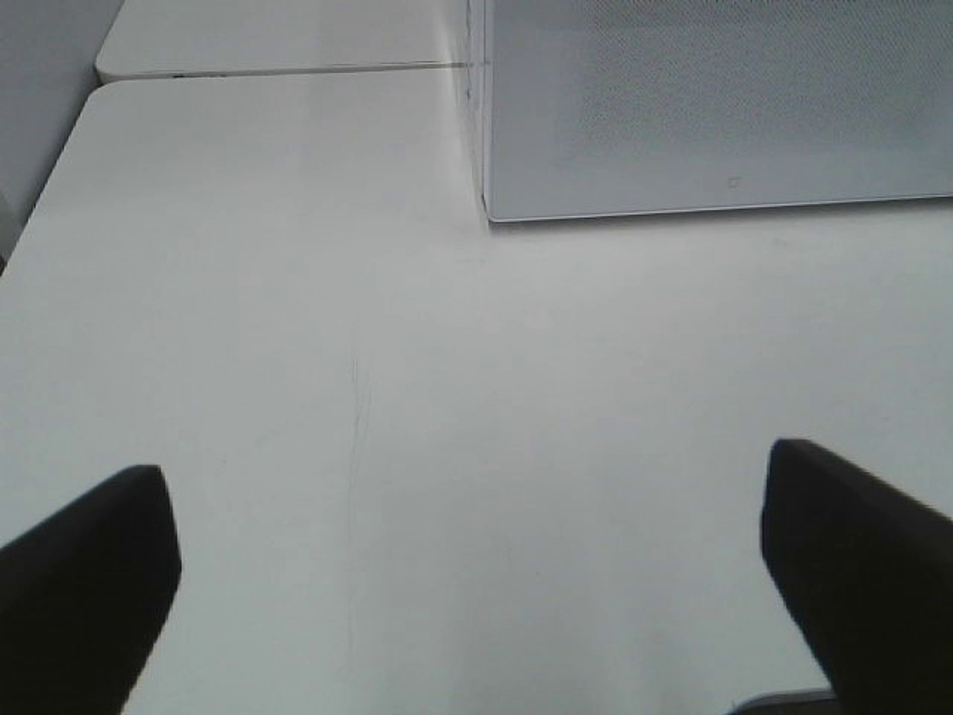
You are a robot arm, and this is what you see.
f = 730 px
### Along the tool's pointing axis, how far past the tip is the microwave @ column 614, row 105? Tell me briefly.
About 39.6 cm along the axis.

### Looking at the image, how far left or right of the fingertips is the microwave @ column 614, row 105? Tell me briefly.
Should be 9.7 cm to the right.

